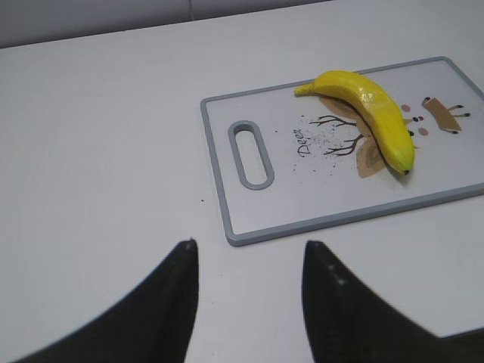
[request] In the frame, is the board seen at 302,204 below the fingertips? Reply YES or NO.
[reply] NO.
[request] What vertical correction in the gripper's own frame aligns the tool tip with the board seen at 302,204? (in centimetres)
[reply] 10.0 down
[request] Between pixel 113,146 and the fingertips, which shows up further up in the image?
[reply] Pixel 113,146.
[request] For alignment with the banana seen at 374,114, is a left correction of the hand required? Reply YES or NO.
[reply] NO.
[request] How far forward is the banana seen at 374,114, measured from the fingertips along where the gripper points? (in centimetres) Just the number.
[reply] 33.4
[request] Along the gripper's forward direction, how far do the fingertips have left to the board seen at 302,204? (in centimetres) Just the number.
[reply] 25.7
